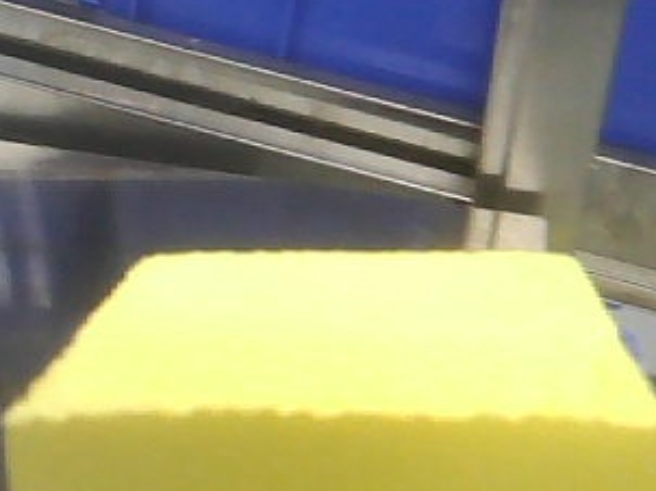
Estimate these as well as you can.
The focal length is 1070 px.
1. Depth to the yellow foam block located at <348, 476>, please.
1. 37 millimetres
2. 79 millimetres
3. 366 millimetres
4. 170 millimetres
2. 79 millimetres
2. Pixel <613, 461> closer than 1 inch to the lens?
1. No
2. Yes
1. No
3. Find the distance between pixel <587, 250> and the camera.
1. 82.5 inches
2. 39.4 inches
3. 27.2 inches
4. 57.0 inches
3. 27.2 inches
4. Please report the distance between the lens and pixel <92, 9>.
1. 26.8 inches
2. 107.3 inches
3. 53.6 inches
1. 26.8 inches
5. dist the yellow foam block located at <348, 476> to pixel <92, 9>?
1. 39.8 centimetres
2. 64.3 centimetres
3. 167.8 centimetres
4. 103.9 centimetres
2. 64.3 centimetres
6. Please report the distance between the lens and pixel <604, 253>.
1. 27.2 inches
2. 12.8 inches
1. 27.2 inches
